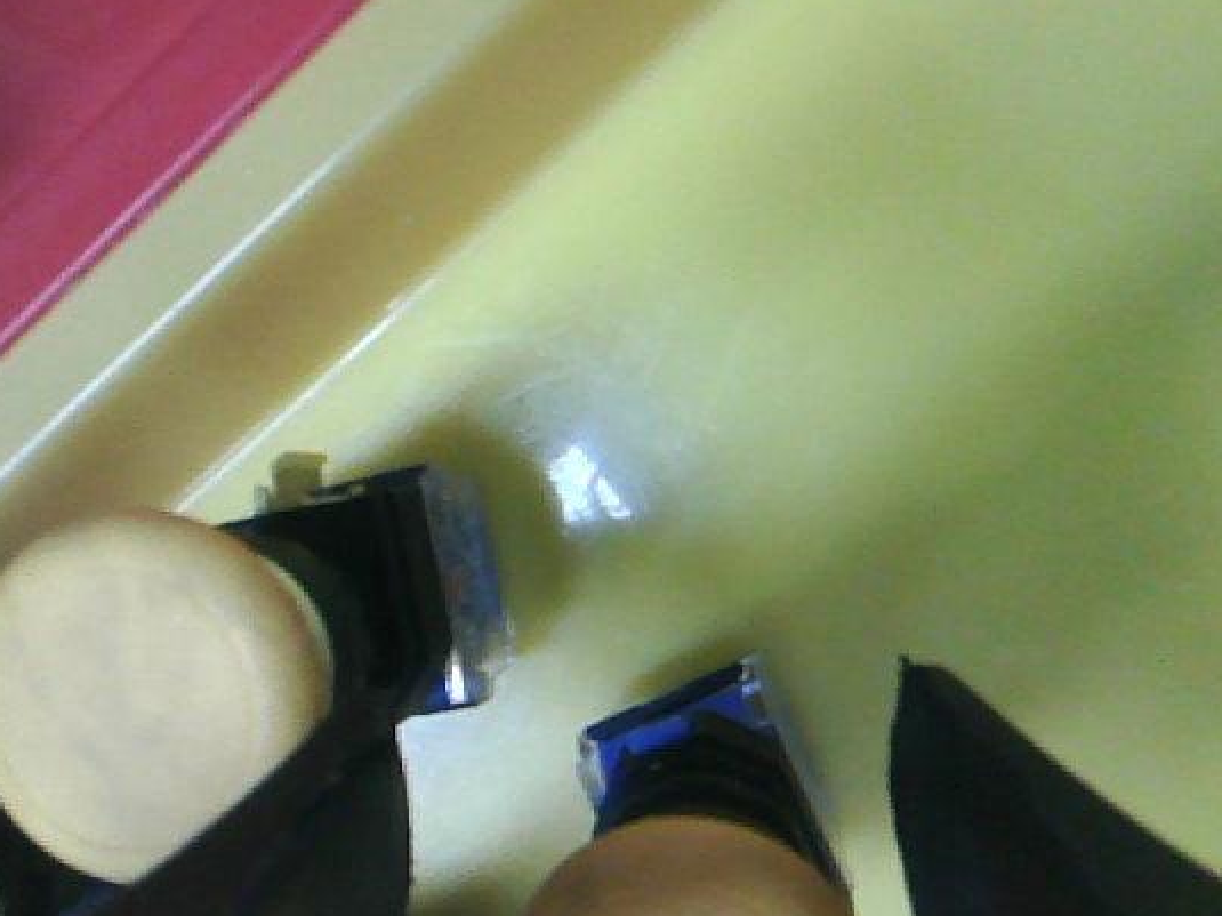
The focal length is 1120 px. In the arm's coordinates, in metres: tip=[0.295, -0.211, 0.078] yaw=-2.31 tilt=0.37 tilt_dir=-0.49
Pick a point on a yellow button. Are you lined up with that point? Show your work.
Yellow button: at (690, 898)
Going straight down, the gripper lands at: (702, 655)
Gap right in the image ≈ 0.003 m
Gap up in the image ≈ -0.011 m
Image right, in the arm's axes = (cos(yaw), sin(yaw)) = (cos(-2.31), sin(-2.31)) = (-0.674, -0.739)
Image up, in the arm's axes = (-sin(yaw), cos(yaw)) = (0.739, -0.674)
Move = gap right × image right + gap up × image up = 0.003 × (-0.674, -0.739) + (-0.011) × (0.739, -0.674) = (-0.010, 0.005) m
New position = tip + move = (0.295, -0.211) + (-0.010, 0.005) = (0.285, -0.206) m
Distance to move = √((-0.010)² + 0.005²) = 0.011 m
Lined up (within 0.02 m)? 0.011 < 0.02, so yes
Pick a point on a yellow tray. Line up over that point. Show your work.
Yellow tray: at (942, 279)
Going straight down, the gripper lands at: (702, 655)
Gap right in the image ≈ 0.039 m
Gap up in the image ≈ 0.058 m
Image right, in the arm's axes = (cos(yaw), sin(yaw)) = (cos(-2.31), sin(-2.31)) = (-0.674, -0.739)
Image up, in the arm's axes = (-sin(yaw), cos(yaw)) = (0.739, -0.674)
Move = gap right × image right + gap up × image up = 0.039 × (-0.674, -0.739) + 0.058 × (0.739, -0.674) = (0.017, -0.068) m
New position = tip + move = (0.295, -0.211) + (0.017, -0.068) = (0.312, -0.279) m
Distance to move = √(0.017² + (-0.068)²) = 0.070 m
Already lined up (within 0.02 m)? 0.070 ≥ 0.02, so no
